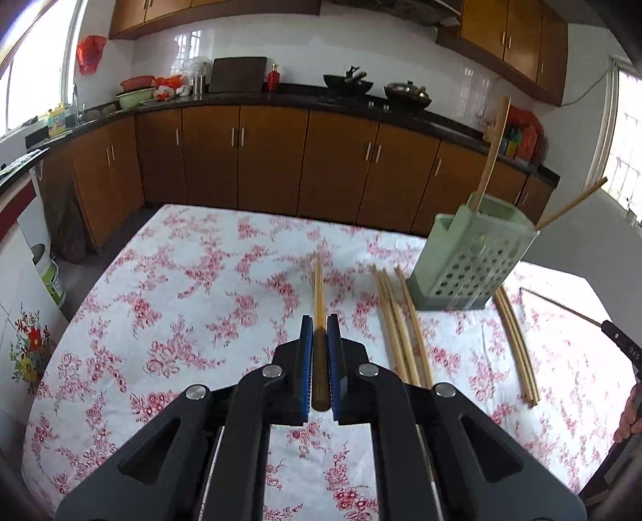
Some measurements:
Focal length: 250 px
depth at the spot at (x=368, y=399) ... 71 millimetres
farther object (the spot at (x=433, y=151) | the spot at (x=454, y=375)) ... The spot at (x=433, y=151)
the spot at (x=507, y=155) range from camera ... 1413 millimetres
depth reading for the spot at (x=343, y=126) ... 1149 millimetres
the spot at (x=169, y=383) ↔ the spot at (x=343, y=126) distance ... 1293 millimetres
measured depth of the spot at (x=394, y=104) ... 1248 millimetres
